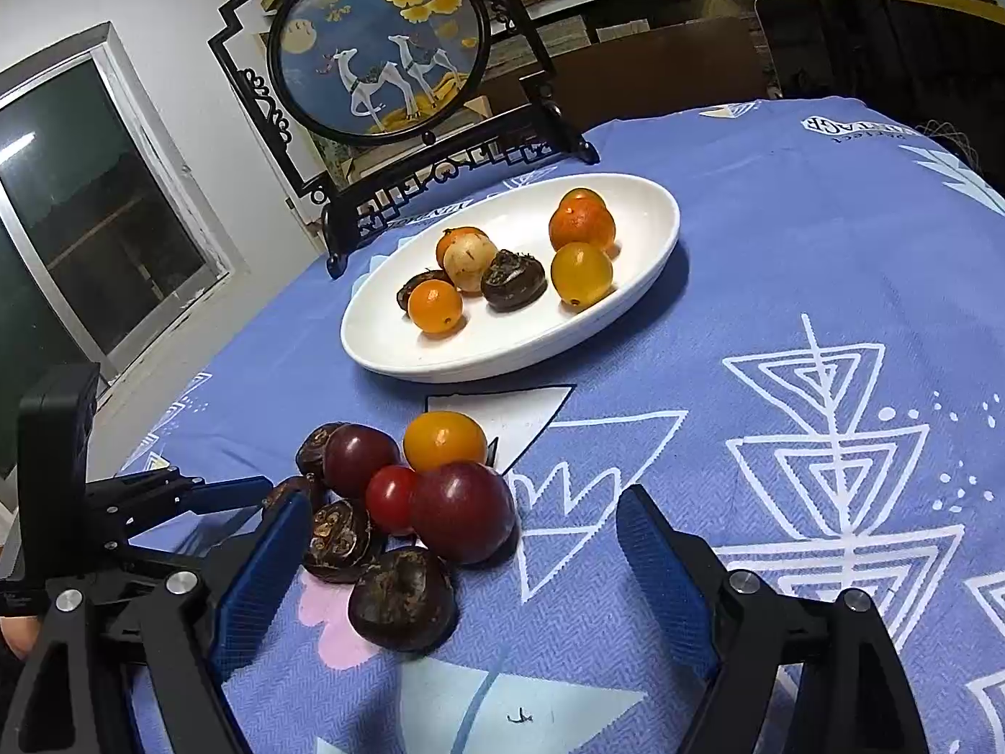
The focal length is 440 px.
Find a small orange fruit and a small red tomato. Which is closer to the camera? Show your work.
Small orange fruit: at (436, 303), depth ≈ 28.8 cm
Small red tomato: at (389, 492), depth ≈ 18.4 cm
Compare the depths: 18.4 < 28.8
Answer: small red tomato
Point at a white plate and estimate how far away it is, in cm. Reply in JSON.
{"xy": [381, 339], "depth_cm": 32.6}
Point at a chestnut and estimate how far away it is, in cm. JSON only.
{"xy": [400, 606], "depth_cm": 13.9}
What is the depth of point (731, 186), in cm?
30.9
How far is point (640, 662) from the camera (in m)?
0.107
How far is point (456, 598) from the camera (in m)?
0.156
